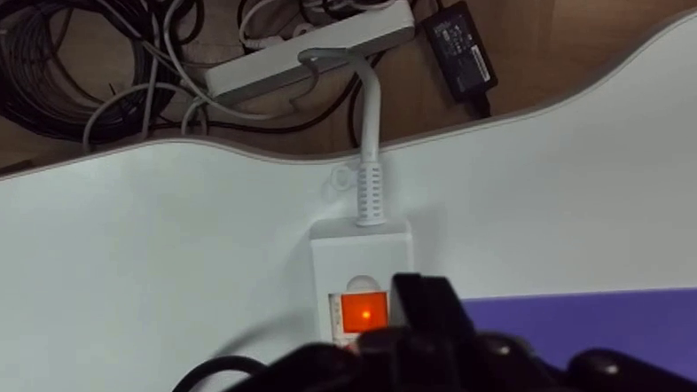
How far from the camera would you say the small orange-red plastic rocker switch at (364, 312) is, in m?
0.299 metres

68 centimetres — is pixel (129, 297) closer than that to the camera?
yes

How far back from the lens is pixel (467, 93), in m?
1.014 metres

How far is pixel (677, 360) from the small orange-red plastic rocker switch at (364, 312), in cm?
17.8 centimetres

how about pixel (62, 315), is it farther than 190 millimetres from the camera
yes

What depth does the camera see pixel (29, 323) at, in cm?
33.9 centimetres

